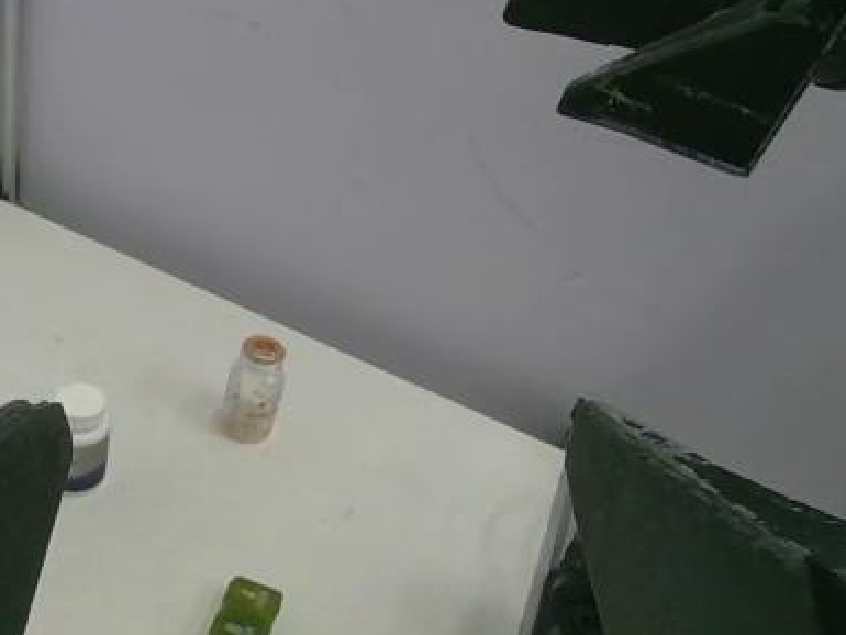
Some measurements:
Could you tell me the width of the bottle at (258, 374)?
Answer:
Around 4.7 cm across.
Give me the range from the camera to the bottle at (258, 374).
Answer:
Depth: 75.7 cm.
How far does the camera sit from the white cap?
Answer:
The depth is 67.4 cm.
